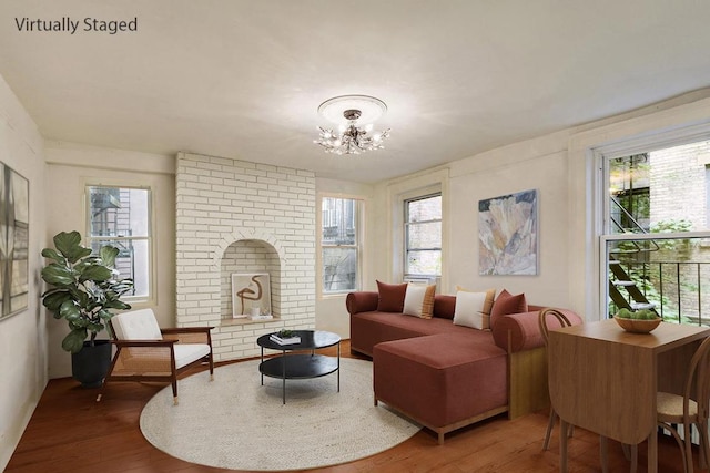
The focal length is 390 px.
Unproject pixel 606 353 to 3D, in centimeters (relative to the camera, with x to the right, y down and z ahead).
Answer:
(131, 61, 205)

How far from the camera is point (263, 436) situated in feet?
9.08

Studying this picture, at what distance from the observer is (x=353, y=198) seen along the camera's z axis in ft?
20.5

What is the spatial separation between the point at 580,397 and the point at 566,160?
93.3 inches

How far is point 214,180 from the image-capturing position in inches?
190

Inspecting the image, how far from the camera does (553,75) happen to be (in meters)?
2.62

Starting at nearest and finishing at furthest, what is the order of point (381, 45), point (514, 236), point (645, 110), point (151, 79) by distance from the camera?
point (381, 45) < point (151, 79) < point (645, 110) < point (514, 236)

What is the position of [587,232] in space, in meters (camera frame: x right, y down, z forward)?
(2.09, -0.04, 3.53)

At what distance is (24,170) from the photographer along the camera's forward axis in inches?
128

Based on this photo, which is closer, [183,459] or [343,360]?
[183,459]

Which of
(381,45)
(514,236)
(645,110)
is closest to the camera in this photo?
(381,45)

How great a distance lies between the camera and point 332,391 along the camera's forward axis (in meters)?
3.64

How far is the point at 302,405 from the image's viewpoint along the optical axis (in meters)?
3.31

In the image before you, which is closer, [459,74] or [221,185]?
[459,74]

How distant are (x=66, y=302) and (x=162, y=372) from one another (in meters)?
1.14

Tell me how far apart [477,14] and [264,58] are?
121cm

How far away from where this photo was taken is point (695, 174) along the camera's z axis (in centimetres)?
302

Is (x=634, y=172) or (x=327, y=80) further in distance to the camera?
(x=634, y=172)

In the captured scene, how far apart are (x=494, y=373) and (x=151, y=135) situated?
381 centimetres

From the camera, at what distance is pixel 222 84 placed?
2.72 meters

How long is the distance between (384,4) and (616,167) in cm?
278

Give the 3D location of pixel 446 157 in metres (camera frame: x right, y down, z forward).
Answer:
(1.12, -0.96, 4.81)

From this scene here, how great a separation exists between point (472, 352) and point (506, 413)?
0.64m
